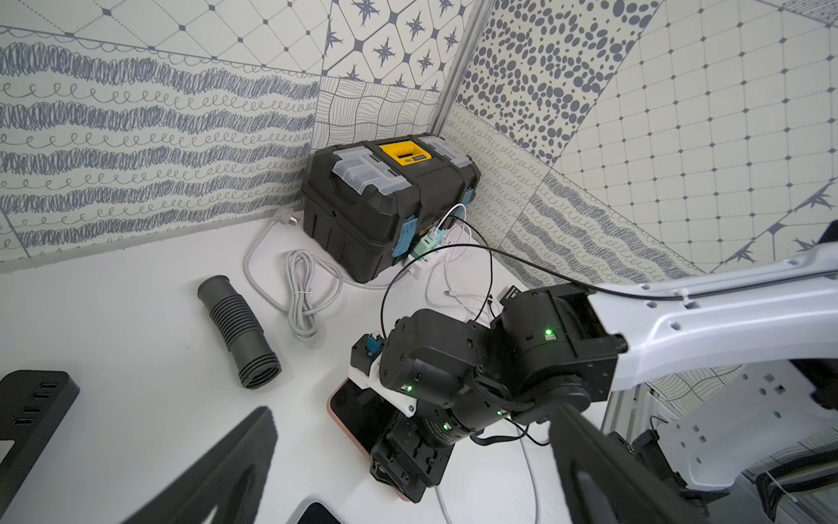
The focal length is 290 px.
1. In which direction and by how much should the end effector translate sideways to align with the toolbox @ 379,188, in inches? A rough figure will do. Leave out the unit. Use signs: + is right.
-2
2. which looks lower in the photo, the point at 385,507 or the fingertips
the point at 385,507
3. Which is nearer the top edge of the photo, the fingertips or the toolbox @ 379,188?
the toolbox @ 379,188
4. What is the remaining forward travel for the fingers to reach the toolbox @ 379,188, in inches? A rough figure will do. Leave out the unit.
17
